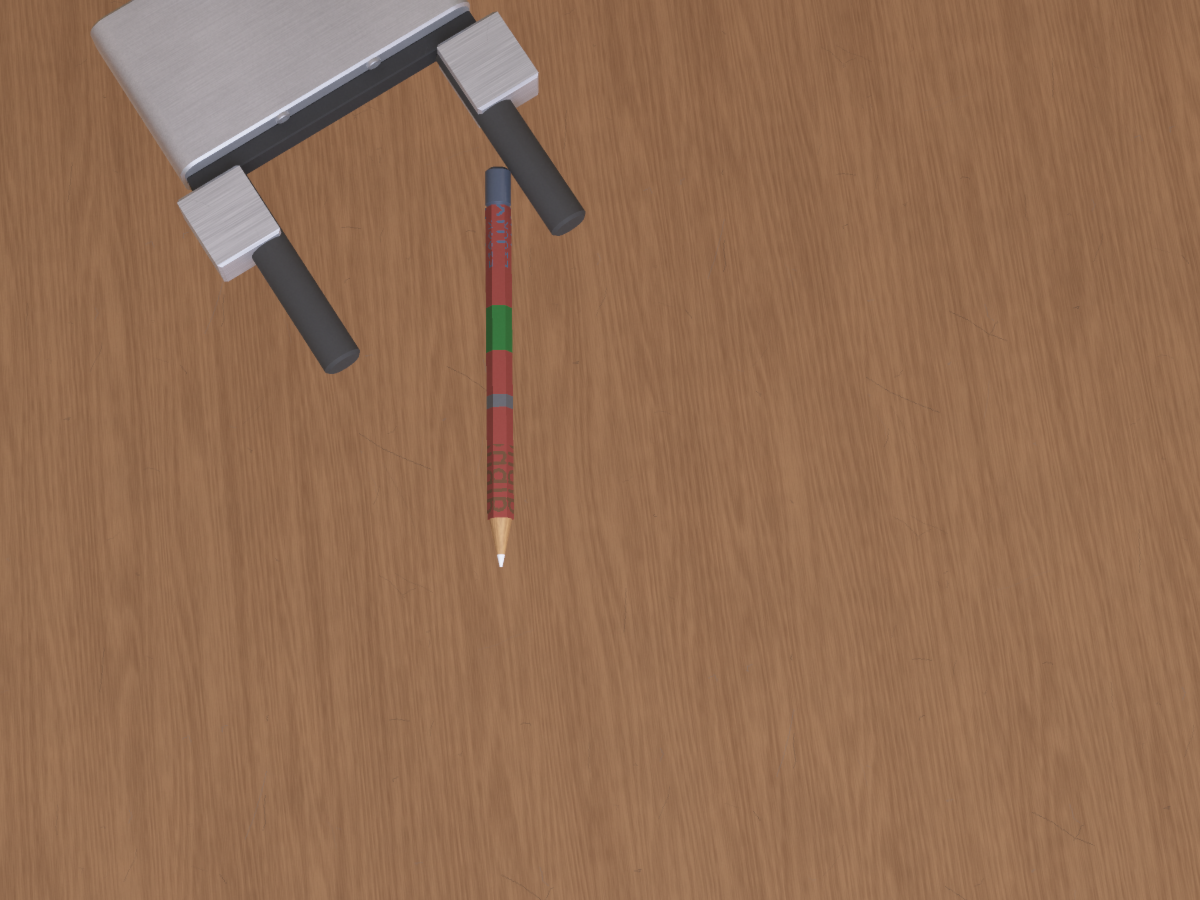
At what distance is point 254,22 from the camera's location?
2.662 ft

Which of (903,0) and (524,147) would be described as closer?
(524,147)

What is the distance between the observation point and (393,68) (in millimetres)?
816

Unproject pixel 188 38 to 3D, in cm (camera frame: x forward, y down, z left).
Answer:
(81.0, -13.1, 13.1)

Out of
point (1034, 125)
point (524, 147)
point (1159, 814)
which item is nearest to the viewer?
point (524, 147)

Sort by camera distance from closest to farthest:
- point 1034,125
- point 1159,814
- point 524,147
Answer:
point 524,147 → point 1159,814 → point 1034,125

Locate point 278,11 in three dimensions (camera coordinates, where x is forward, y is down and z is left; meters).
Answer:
(0.812, -0.140, 0.103)

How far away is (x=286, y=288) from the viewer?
0.799m

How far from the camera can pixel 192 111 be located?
2.639ft

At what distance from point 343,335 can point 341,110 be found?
76 millimetres

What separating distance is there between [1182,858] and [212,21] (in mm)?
1148

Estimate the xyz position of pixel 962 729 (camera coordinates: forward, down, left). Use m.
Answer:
(1.768, 0.195, -0.252)

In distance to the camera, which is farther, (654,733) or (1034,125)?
(1034,125)

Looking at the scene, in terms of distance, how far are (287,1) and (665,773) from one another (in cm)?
102.4

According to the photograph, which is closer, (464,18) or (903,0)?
(464,18)

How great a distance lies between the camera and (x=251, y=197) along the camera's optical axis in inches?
31.59

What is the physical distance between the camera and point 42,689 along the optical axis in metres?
1.770

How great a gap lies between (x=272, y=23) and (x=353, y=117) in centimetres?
108.9

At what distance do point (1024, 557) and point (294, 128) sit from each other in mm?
1083

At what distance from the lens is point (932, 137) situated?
189.1 cm

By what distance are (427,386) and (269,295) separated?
0.445 feet

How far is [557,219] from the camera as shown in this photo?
806mm

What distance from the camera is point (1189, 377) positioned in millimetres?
1841
